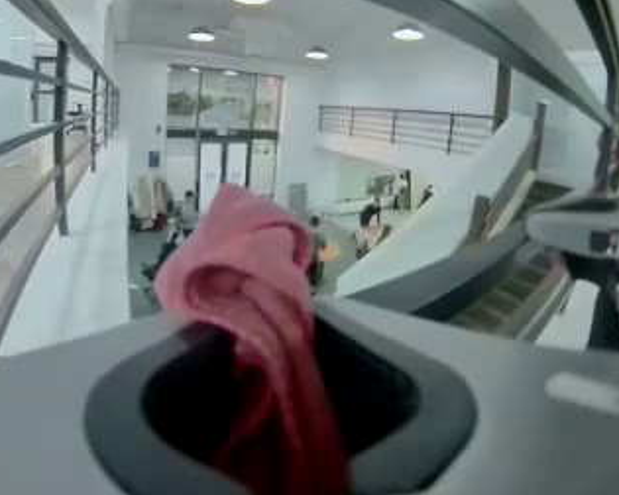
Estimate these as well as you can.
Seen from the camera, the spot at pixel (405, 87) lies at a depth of 589 centimetres.
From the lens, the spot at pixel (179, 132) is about 650 centimetres away.
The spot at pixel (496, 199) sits 358 centimetres from the camera.
